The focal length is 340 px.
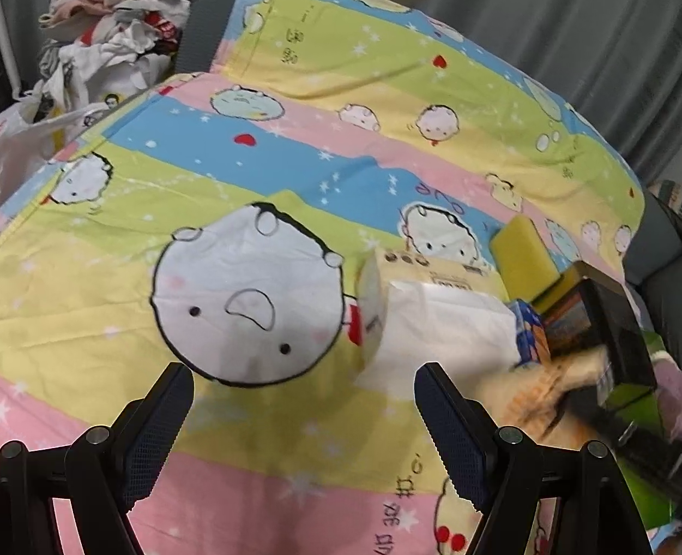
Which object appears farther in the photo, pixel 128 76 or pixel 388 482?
pixel 128 76

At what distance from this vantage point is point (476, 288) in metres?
0.248

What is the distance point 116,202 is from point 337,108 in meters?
0.383

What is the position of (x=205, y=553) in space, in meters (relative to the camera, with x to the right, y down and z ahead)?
(-0.068, 0.151, 0.125)

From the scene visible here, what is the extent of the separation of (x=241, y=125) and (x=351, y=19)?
0.895ft

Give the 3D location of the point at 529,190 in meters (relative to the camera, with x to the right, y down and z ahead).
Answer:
(0.357, -0.160, 0.544)

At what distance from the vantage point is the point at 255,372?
206 mm

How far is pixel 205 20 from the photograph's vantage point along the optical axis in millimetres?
395

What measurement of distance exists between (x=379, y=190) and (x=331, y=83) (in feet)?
0.762

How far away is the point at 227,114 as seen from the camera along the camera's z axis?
360mm

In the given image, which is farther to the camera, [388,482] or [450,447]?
[388,482]

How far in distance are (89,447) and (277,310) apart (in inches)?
7.25

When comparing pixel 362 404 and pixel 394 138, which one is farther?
pixel 394 138

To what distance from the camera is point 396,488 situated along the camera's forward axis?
189 millimetres

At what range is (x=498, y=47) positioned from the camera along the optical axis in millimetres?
728

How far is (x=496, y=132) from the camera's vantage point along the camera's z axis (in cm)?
51.0

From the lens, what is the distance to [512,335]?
233 mm

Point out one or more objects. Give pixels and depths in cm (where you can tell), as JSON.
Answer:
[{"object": "striped cartoon bedsheet", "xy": [253, 174], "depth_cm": 31.4}, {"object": "dark open box", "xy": [603, 322]}, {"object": "yellow sponge", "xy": [524, 257], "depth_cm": 34.2}, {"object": "larger tissue pack", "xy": [439, 322], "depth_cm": 21.7}, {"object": "small blue box", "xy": [530, 333], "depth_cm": 27.7}]
